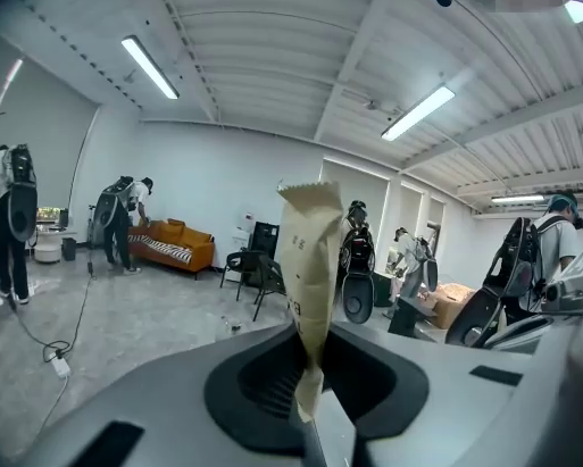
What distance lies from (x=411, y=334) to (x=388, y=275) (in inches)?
107.45

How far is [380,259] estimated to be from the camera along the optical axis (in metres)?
3.256

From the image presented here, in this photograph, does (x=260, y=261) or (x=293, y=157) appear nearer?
(x=260, y=261)

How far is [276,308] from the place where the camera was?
2.048m

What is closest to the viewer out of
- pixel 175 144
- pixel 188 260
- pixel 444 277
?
pixel 188 260

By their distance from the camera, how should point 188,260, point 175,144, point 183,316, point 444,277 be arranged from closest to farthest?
point 183,316, point 188,260, point 175,144, point 444,277

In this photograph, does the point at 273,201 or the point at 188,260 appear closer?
the point at 188,260

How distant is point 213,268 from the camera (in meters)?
2.908

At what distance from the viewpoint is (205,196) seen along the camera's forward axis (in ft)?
9.346

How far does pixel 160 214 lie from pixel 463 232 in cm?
692.5

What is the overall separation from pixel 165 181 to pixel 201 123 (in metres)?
1.278

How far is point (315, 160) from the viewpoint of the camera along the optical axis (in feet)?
10.019

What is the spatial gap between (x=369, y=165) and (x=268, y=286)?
305.1 centimetres

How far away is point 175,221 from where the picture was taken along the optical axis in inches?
107.96

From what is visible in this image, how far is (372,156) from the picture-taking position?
2.895 meters

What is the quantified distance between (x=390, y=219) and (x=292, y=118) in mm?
2728

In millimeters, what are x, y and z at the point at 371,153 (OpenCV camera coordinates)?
(1488, -1535, 2893)

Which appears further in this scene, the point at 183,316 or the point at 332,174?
the point at 332,174

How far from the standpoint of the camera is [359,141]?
275.6 cm

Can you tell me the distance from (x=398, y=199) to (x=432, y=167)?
3.228 feet

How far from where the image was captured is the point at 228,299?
2.032m

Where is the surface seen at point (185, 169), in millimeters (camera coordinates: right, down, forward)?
(-1926, -1156, 2792)

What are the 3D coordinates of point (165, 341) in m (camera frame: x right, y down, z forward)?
(-0.990, 0.816, 1.032)
